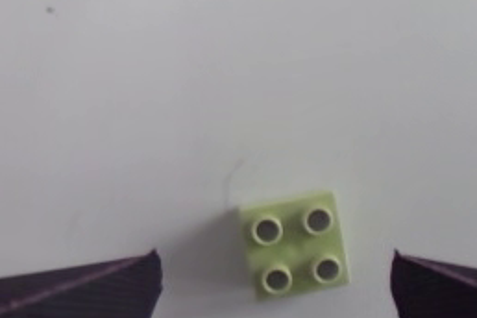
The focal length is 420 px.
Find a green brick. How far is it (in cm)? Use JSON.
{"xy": [302, 252], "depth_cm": 12.9}
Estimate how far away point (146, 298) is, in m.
0.10
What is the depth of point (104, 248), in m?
0.15
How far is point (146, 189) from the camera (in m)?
0.15
